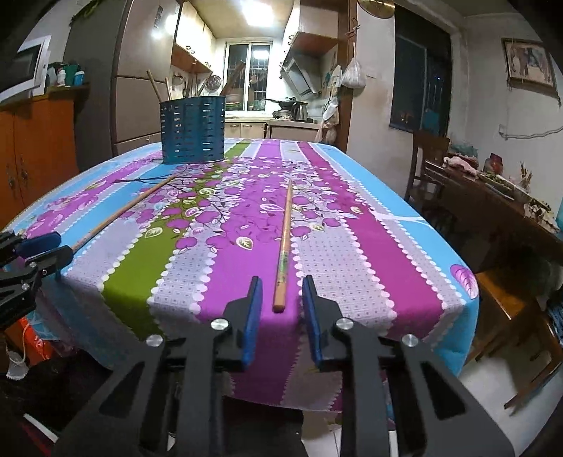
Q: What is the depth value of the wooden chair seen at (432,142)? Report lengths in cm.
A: Approx. 146.8 cm.
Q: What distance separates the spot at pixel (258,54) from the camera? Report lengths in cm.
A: Approx. 274.3 cm.
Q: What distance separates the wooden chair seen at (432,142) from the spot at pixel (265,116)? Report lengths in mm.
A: Approx. 2596 mm.
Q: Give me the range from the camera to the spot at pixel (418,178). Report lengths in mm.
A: Approx. 1614 mm.
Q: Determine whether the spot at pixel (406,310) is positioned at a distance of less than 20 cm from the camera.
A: Yes.
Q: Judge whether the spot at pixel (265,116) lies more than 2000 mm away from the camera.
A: Yes.
